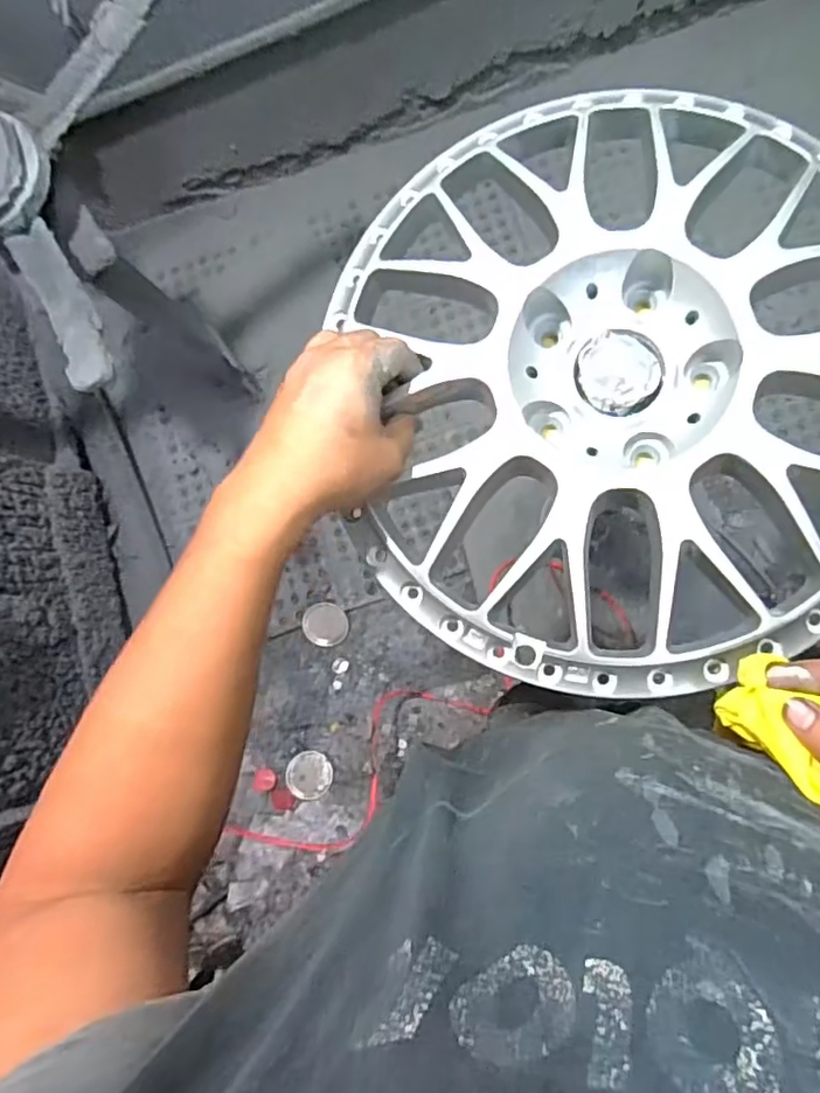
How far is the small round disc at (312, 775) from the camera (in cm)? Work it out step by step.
Edge pixels: (308, 750), (308, 801)
Real size ≈ 10.9 cm
Size in pixels = 801 - 750 = 51 px
Focal length ≈ 660 px
Distance = focal length · real size / size in pixels = 660 · 10.9 / 51 = 141.1 cm
